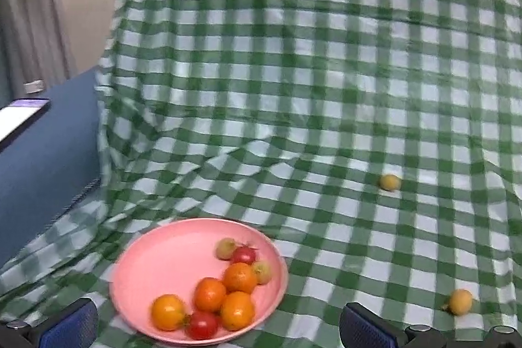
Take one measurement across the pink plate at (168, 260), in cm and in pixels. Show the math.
Physical size ≈ 19.9 cm
Opposite edges: (112, 282), (287, 282)
Apparent size = 287 - 112 = 175 px
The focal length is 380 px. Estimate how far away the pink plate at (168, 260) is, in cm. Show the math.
Distance from the camera = focal length * physical size / apparent size = 380 * 19.9 / 175 = 43.2 cm
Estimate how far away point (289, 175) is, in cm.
61.8
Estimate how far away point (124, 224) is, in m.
0.54
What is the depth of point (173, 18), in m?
0.72
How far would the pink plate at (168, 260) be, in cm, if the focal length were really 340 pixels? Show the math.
Distance from the camera = focal length * physical size / apparent size = 340 * 19.9 / 175 = 38.7 cm
